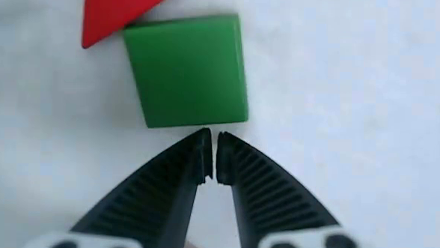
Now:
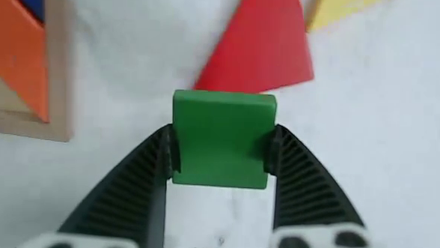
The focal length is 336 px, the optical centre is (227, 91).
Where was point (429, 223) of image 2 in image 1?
out of view
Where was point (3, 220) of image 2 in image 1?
out of view
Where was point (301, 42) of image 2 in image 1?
out of view
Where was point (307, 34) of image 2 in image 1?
out of view
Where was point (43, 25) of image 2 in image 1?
out of view
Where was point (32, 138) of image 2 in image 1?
out of view
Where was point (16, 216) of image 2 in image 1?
out of view
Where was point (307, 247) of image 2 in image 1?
on the gripper
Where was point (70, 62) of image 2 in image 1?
out of view
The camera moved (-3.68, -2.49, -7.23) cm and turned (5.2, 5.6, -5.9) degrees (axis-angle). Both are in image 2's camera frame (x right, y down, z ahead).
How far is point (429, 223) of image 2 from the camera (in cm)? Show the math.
Same point in image 1: out of view, so can't triangulate
Estimated depth: about 20.5 cm
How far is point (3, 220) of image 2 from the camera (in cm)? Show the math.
Same point in image 1: out of view, so can't triangulate
Estimated depth: about 20.7 cm
